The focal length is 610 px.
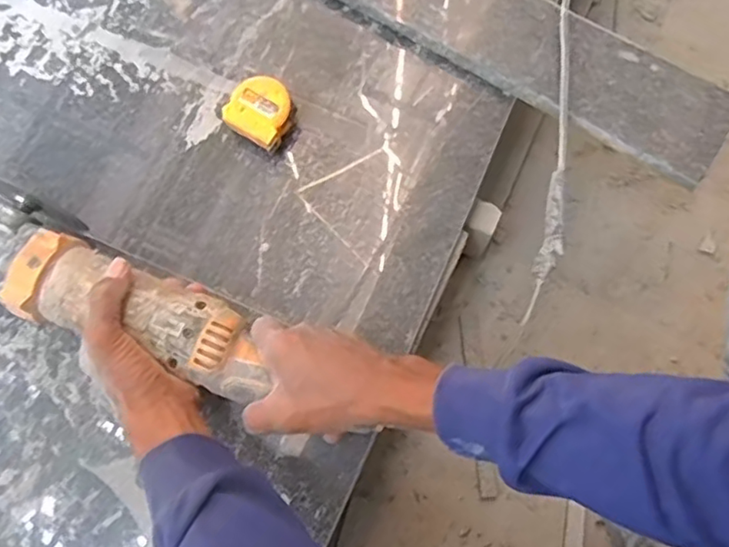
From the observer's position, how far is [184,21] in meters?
0.61

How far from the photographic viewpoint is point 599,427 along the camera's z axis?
34.3 centimetres

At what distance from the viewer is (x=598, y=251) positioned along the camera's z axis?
2.372ft

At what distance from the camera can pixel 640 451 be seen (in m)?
0.33

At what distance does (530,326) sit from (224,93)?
0.41 meters

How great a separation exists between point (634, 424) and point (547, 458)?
5.6 cm

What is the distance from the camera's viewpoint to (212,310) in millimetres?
472

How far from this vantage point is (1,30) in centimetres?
61.0

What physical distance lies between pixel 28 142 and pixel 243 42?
0.23 m

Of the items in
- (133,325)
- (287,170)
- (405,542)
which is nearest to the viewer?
(133,325)

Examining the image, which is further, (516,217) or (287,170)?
(516,217)

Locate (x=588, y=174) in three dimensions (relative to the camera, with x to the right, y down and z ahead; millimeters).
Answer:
(271, -121, 743)

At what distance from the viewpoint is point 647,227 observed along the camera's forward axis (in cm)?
73.0

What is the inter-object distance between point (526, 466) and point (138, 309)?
295 mm

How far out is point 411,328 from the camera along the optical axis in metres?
0.54

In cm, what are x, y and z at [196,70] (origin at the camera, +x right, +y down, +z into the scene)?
(-16.4, -19.9, 59.9)

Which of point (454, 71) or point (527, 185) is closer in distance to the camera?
point (454, 71)

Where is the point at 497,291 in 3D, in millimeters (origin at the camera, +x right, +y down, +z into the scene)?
(154, 21, 706)

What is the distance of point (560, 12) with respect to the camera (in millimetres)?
585

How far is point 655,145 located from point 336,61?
312 millimetres

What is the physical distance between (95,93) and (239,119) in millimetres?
155

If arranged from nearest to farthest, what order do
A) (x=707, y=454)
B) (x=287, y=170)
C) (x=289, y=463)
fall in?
(x=707, y=454) → (x=289, y=463) → (x=287, y=170)
